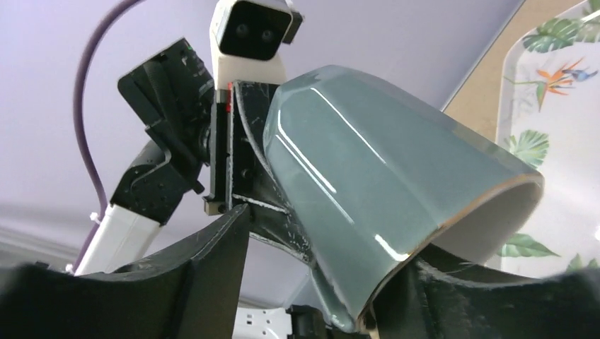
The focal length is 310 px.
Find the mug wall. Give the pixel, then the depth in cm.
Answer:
(381, 191), 10.7 cm

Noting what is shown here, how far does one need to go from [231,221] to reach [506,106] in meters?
0.493

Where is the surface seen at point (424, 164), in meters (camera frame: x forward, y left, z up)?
(0.105, -0.041, 0.003)

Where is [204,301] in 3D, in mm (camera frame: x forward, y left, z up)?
(81, 27, -34)

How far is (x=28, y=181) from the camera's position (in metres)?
0.613

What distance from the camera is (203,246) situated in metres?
0.090

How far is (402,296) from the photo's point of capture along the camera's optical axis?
8.4 centimetres

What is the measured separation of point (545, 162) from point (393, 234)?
39.4 centimetres

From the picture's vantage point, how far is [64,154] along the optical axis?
600mm

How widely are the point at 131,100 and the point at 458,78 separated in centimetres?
61.4

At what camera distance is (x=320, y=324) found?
48.8cm

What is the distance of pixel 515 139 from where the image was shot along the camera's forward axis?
430 millimetres

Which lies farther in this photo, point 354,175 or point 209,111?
point 209,111

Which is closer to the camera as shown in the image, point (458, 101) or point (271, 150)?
point (271, 150)

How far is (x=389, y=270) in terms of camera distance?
92 mm

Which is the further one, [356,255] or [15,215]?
[15,215]

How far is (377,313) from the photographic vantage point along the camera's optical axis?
0.360 feet

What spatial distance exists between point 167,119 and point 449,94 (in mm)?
587
